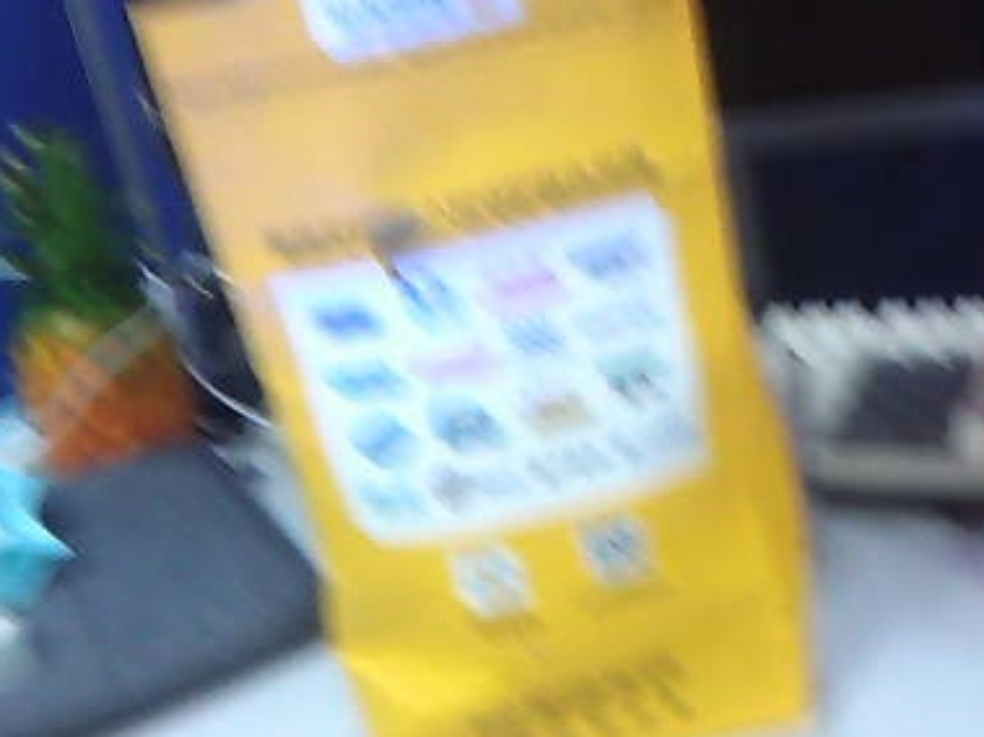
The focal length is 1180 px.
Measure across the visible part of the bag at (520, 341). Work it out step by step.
True size ≈ 14.4 cm
Endpoints: (272, 395), (739, 295)
Size in pixels = √((739 − 272)² + (395 − 295)²) = 478 px
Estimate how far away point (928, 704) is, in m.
0.417
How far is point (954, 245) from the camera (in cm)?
64.0
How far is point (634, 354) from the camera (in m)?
0.356
